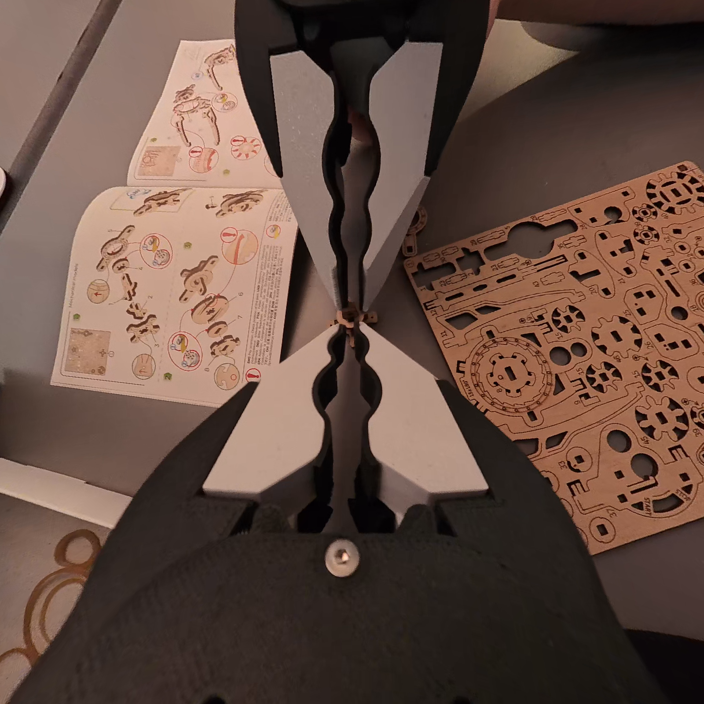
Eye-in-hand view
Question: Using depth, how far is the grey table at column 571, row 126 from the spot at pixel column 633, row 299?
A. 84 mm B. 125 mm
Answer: B

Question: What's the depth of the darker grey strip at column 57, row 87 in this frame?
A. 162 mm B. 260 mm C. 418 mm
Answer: B

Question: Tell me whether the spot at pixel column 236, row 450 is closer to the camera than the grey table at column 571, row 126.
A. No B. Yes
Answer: B

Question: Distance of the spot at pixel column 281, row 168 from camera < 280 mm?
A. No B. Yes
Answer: B

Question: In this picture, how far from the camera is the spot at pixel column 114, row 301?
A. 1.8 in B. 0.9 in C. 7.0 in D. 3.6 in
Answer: C

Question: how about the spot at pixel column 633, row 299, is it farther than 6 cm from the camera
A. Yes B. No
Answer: A

